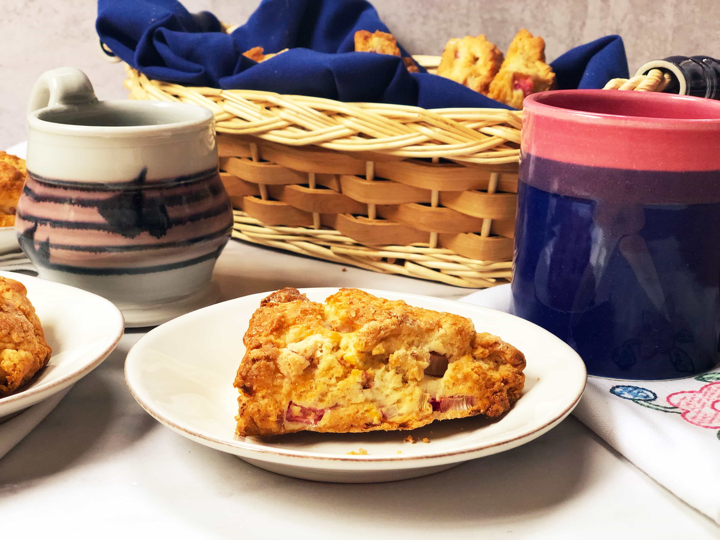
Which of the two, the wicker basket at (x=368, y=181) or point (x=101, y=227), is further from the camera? The wicker basket at (x=368, y=181).
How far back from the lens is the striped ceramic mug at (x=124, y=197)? 45.7 centimetres.
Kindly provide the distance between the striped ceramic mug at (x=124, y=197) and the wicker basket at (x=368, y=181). 12.6 centimetres.
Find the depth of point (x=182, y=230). 46.9 centimetres.
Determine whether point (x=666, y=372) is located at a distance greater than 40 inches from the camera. Nope.
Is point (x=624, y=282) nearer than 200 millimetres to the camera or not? Nope.
